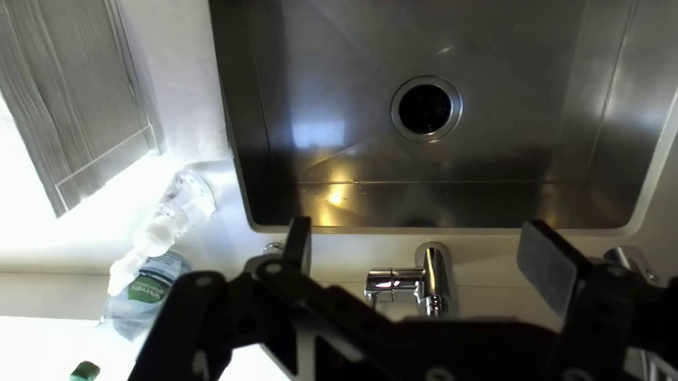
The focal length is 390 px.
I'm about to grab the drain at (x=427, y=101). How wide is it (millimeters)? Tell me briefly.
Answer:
The real width of the drain at (x=427, y=101) is roughly 116 millimeters.
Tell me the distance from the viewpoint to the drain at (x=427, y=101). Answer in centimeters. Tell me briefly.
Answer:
The z-distance from the camera to the drain at (x=427, y=101) is 65.7 centimeters.
